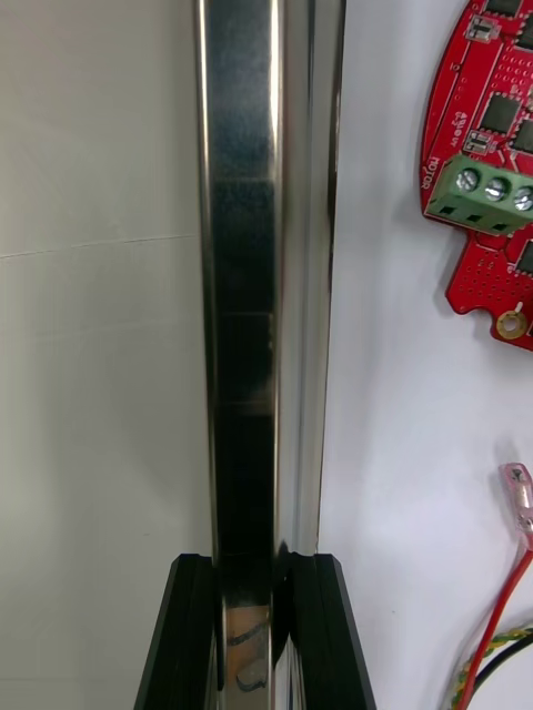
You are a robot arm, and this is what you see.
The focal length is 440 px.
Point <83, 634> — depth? 13.1 centimeters
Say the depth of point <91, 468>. 11.2 centimeters
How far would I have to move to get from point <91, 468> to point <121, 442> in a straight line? 1.2 centimeters
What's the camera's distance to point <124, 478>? 11.3 centimeters
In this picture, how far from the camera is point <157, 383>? 10.4 centimeters
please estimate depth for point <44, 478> 11.4 centimeters
